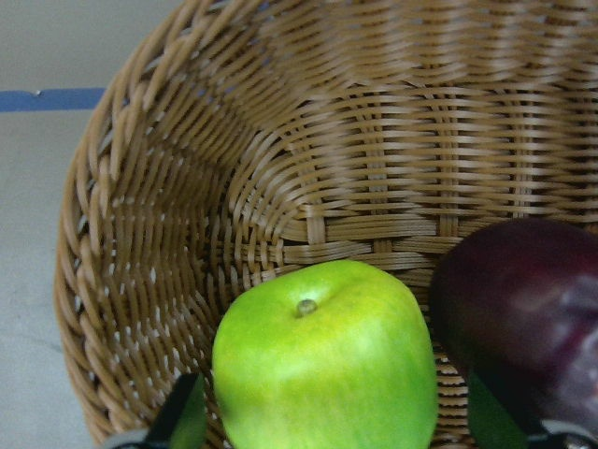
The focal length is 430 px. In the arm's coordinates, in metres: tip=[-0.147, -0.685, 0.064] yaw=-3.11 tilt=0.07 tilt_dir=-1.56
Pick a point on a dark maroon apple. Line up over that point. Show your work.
Dark maroon apple: pixel (514, 290)
Going straight down, the gripper lands at: (332, 381)
Offset right in the image: about 0.059 m
Offset up in the image: about 0.035 m
Image right, in the arm's axes = (cos(yaw), sin(yaw)) = (cos(-3.11), sin(-3.11)) = (-1.000, -0.032)
Image up, in the arm's axes = (-sin(yaw), cos(yaw)) = (0.032, -1.000)
Move = offset right * image right + offset up * image up = 0.059 * (-1.000, -0.032) + 0.035 * (0.032, -1.000) = (-0.058, -0.037) m
Target = tip + move = (-0.147, -0.685) + (-0.058, -0.037) = (-0.205, -0.722) m
Length of the move = sqrt((-0.058)^2 + (-0.037)^2) = 0.069 m
Lined up to begin with (within 0.02 m)? 0.069 >= 0.02, so no
